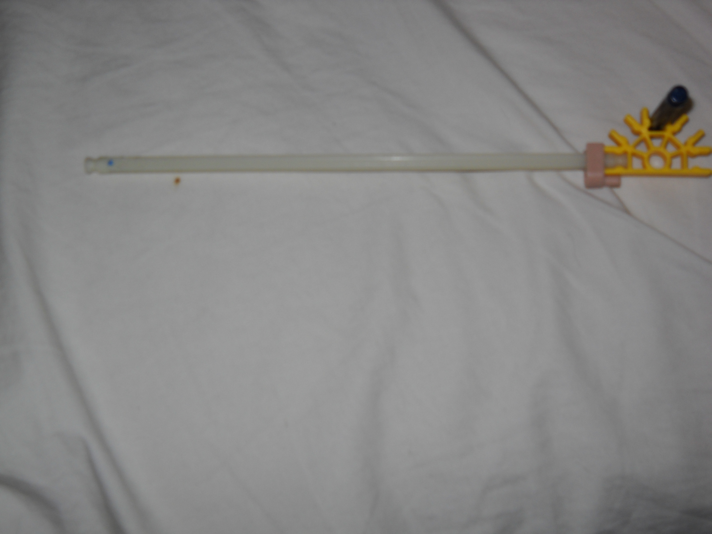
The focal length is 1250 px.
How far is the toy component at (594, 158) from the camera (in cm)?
41.4
